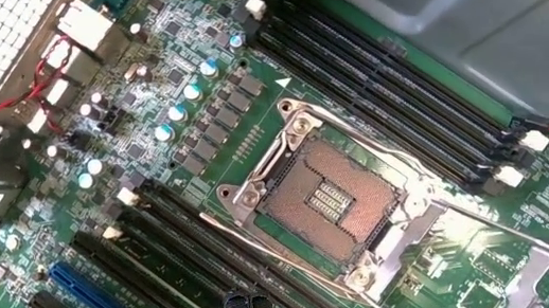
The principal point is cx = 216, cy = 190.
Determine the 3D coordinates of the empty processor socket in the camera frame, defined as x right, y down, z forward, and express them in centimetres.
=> (5.9, 0.3, 21.7)
